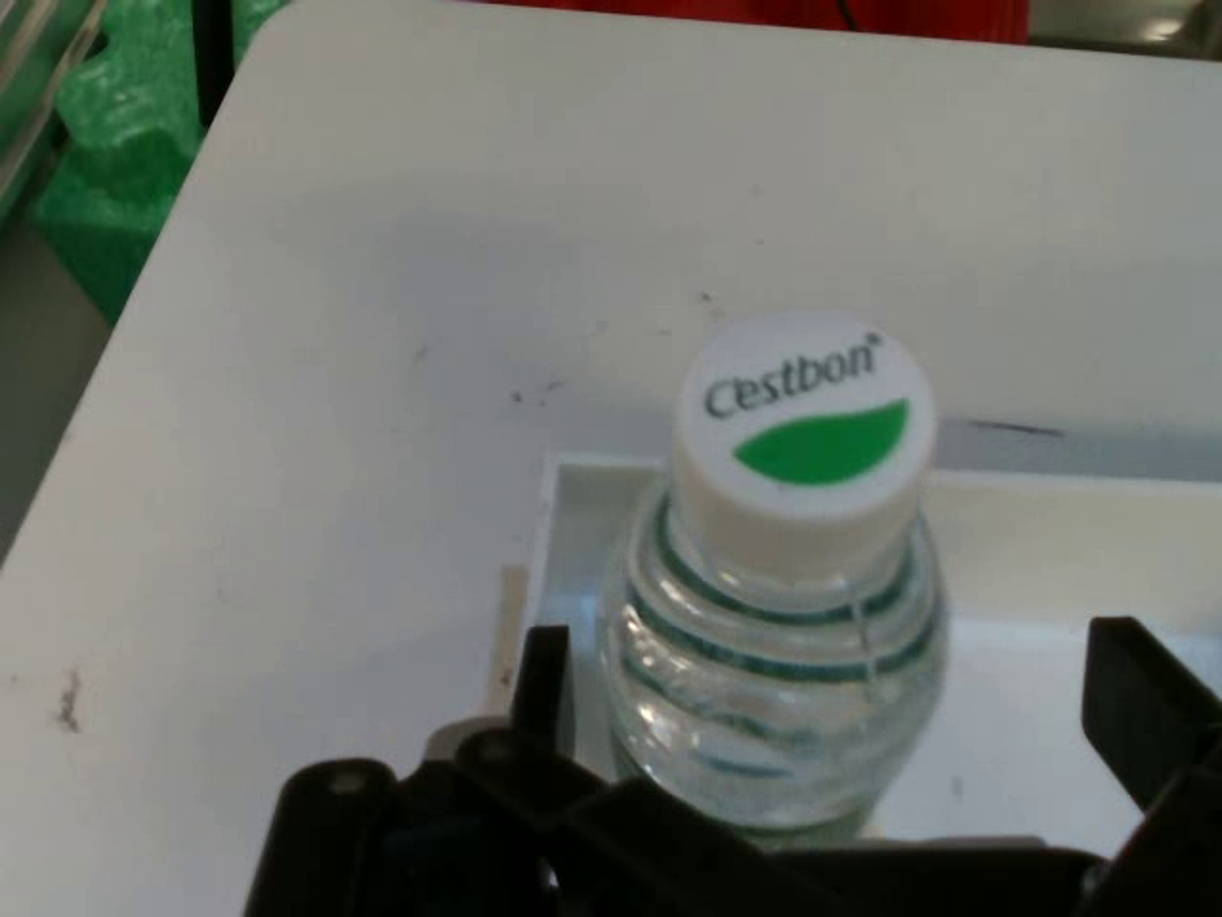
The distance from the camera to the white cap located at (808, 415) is 14 cm.
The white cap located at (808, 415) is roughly 3 cm across.
